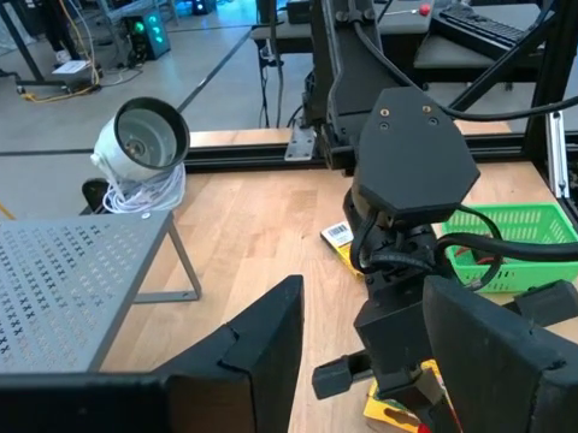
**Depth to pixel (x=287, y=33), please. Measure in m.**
That's 1.023 m.

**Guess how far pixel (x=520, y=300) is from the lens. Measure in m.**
Somewhere near 0.215 m.

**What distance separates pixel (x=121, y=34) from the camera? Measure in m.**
I'd estimate 4.312 m.

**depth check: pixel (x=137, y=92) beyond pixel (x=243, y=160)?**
yes

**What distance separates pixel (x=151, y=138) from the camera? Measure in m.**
I'd estimate 0.660 m.

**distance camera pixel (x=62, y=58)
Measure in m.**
It's about 4.215 m away.

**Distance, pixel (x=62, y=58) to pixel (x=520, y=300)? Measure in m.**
About 4.967 m apart.

